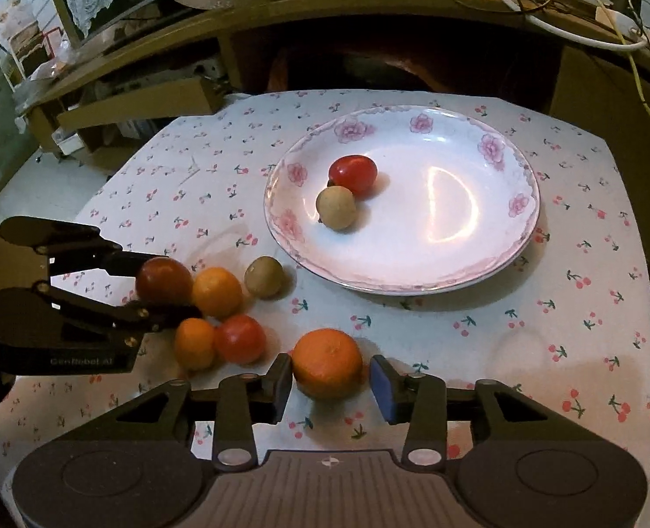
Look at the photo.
At which pixel can you see a dark red tomato, and how far away, in millimetres?
(163,280), 193 millimeters
Locate an orange with one point.
(327,362)
camera to the spot at (281,147) longer than camera to the brown fruit at (336,206)?
yes
Under 77 millimeters from the camera, the spot at (571,349)?
no
